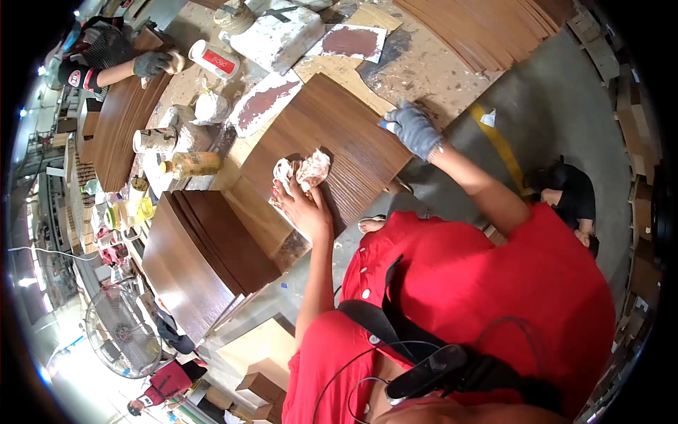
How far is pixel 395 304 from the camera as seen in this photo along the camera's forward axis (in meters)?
0.206

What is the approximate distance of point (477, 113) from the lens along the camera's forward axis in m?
1.182

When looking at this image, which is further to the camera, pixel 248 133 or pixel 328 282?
pixel 248 133

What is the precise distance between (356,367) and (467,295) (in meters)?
0.129

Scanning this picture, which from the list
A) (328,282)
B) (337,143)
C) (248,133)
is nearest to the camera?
(328,282)

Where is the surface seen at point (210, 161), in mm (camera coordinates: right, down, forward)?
(-368, -153, 528)

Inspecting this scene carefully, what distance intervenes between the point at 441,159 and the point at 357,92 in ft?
0.894

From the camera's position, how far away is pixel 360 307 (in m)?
0.246

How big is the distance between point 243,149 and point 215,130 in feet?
0.456

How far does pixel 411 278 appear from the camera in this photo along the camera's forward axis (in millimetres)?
204

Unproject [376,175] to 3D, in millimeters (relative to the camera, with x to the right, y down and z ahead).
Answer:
(85, -90, 482)

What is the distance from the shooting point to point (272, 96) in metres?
0.512

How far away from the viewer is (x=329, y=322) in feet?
0.836

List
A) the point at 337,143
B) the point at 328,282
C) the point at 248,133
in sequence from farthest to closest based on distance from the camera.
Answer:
1. the point at 248,133
2. the point at 337,143
3. the point at 328,282

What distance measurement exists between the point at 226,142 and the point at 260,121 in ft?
0.430

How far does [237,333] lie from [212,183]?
1.994m

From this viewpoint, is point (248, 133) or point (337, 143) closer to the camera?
point (337, 143)

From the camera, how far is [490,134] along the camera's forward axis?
1182 mm

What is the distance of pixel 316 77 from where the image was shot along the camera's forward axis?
1.530 ft

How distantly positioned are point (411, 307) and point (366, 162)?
360mm

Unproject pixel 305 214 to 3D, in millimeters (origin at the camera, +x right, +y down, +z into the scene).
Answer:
(-73, -1, 479)

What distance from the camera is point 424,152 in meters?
0.350
